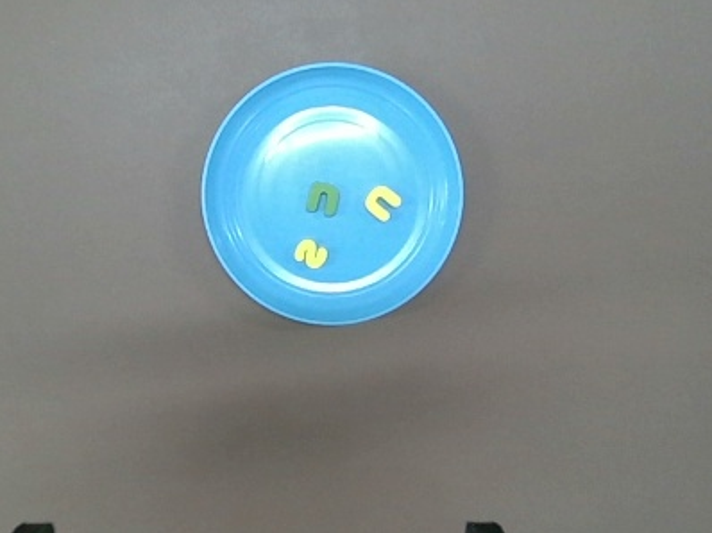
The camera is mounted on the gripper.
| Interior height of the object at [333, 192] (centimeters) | 1.8 centimeters |
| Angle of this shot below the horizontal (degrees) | 81 deg |
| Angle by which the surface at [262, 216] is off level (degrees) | 6 deg |
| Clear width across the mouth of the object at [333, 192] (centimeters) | 18.7 centimeters |
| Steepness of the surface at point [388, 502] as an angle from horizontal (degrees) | 0 deg |
